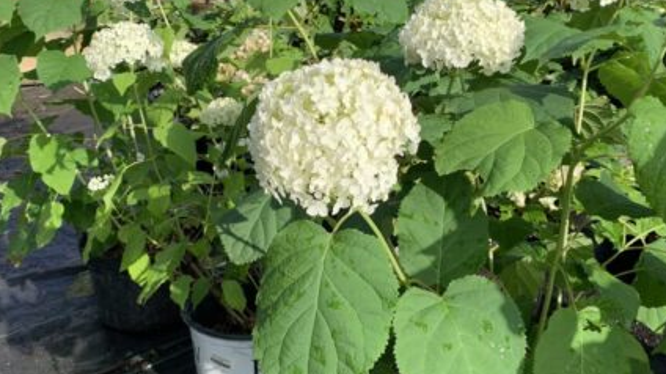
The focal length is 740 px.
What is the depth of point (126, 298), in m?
2.492
